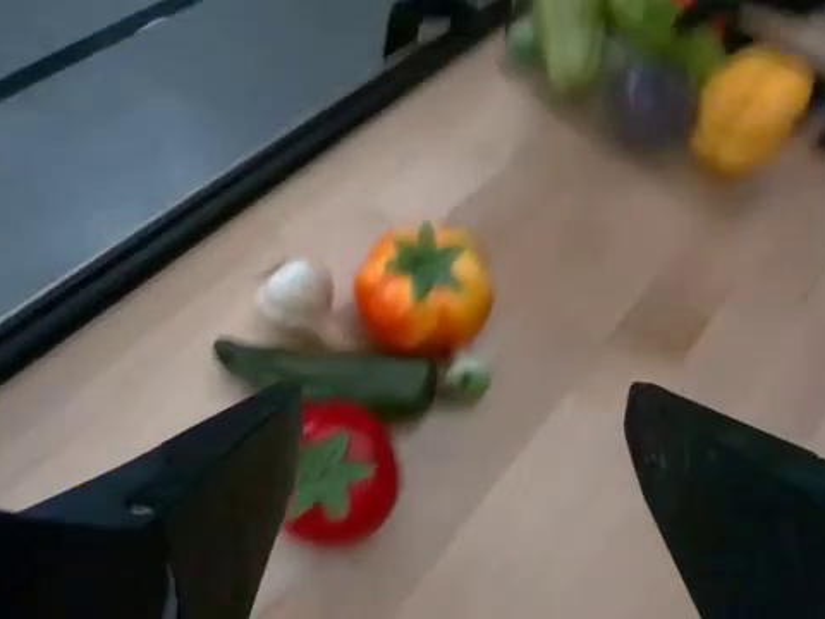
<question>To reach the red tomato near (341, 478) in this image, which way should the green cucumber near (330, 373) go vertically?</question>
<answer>Down.</answer>
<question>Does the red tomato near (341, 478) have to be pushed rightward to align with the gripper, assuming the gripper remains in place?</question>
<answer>Yes.</answer>
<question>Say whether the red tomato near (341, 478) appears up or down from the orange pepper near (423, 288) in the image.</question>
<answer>Down.</answer>
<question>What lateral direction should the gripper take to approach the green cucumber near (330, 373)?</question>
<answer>Left.</answer>
